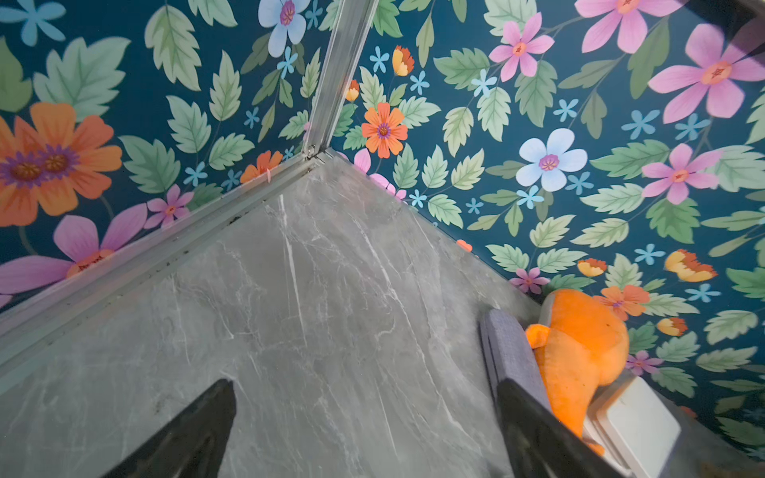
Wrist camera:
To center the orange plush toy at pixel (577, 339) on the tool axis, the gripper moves 0.275 m to the right and 0.181 m down.
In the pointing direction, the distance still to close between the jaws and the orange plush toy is 0.196 m.
